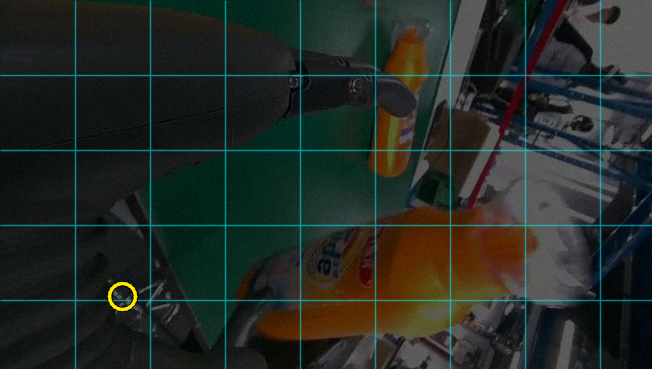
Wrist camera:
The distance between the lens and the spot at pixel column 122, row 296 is 116.1cm.
